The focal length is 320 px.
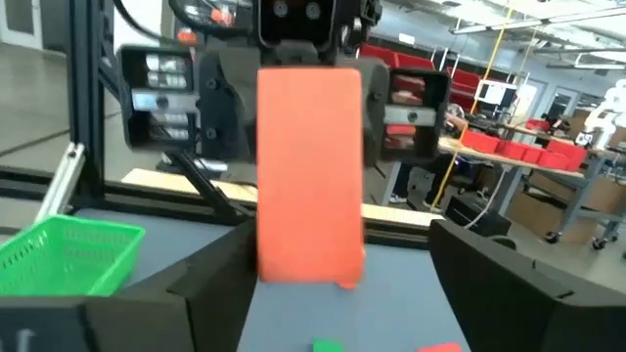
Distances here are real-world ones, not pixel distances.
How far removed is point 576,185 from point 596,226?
0.576 metres

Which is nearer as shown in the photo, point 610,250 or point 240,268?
point 240,268

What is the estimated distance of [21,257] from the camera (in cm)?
32.5

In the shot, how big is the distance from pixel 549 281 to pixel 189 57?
177mm

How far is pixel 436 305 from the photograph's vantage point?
0.449 m

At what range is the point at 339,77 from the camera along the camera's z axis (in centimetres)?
9.1

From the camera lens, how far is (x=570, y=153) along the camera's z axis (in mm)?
2587

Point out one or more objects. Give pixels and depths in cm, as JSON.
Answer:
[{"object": "block", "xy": [308, 167], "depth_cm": 9.1}]

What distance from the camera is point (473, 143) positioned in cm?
260.2

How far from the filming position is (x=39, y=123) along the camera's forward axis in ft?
9.955

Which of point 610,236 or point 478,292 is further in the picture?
point 610,236

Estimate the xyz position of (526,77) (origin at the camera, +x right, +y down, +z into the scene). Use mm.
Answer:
(2988, -1402, 4386)

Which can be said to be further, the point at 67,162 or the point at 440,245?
the point at 67,162

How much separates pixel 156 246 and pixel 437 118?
413 millimetres

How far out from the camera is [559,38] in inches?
166.17

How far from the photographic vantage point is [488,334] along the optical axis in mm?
76

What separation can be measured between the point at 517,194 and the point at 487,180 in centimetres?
34.3

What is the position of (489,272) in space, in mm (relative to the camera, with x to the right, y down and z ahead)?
(42, 22, 75)
